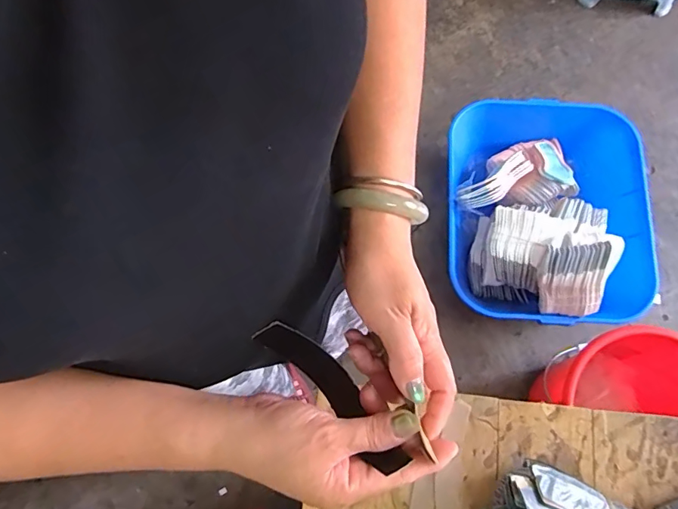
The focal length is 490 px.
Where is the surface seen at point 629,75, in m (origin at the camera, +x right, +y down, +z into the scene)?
(0.939, -0.577, 1.549)

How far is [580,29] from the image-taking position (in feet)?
5.134

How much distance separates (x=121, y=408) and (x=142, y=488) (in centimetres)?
109.7

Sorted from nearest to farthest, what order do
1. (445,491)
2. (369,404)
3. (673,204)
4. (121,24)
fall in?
1. (121,24)
2. (369,404)
3. (445,491)
4. (673,204)

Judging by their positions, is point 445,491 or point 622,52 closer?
point 445,491

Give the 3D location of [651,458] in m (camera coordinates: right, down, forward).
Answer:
(0.394, 0.256, 0.594)

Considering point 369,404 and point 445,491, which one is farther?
point 445,491

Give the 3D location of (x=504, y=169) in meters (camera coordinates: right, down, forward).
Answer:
(0.443, -0.226, 1.286)

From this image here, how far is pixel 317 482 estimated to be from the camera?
0.297 m

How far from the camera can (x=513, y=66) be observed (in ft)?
5.086

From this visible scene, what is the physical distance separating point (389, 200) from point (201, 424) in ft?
0.633

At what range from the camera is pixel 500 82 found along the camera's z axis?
1.535 m

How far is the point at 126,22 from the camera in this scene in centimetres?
16.5

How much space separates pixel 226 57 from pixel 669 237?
1.557 metres

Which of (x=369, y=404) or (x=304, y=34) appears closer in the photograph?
(x=304, y=34)

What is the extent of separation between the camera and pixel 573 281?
42.35 inches

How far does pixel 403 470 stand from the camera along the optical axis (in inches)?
12.05

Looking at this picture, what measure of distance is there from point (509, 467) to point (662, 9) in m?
1.634

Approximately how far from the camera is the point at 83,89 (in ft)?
0.545

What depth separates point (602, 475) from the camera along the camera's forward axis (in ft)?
1.936

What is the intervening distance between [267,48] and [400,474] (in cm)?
25.8

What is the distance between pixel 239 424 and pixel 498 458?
0.418m

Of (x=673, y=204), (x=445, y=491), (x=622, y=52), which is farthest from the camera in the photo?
(x=622, y=52)
